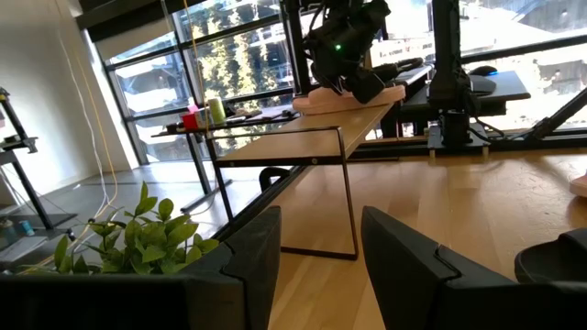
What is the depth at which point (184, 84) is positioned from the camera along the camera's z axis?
3607 millimetres

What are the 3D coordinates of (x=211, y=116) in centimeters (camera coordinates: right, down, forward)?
(-72.0, -43.6, 251.7)

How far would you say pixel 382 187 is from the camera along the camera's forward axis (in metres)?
0.590

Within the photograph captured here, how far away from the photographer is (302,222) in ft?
1.714

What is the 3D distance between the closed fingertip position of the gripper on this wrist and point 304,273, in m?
0.303

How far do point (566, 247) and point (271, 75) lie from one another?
3160mm

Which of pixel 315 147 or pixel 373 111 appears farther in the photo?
pixel 373 111

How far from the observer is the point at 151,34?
11.624 feet

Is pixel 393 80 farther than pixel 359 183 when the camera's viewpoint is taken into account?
Yes

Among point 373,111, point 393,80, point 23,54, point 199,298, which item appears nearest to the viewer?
point 199,298

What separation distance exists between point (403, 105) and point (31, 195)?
3.224 m

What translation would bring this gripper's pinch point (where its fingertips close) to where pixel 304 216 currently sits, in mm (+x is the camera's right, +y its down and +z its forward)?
(4, 69, 431)

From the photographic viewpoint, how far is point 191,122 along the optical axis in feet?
8.273

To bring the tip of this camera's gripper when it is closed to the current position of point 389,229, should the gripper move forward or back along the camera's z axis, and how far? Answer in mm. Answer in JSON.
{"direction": "back", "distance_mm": 26}

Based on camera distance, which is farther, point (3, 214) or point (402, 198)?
point (3, 214)

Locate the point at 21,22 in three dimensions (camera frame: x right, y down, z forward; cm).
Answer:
(-308.3, -163.7, 330.9)

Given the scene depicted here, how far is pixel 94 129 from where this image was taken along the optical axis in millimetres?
3855

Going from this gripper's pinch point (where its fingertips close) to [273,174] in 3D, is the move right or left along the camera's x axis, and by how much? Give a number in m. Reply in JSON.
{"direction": "left", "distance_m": 0.065}

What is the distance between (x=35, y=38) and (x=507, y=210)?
4.708 meters

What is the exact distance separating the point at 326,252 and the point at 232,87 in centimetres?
324.6

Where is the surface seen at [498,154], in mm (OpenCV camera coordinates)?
(437, -30, 635)

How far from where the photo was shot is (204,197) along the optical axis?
3.040 metres

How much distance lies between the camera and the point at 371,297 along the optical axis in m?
0.327

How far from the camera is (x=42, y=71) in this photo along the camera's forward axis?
11.296 ft

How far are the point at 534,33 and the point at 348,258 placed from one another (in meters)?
2.620

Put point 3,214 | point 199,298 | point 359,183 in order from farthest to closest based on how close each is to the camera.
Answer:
point 3,214 → point 359,183 → point 199,298

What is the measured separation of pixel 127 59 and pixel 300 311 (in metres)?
4.354
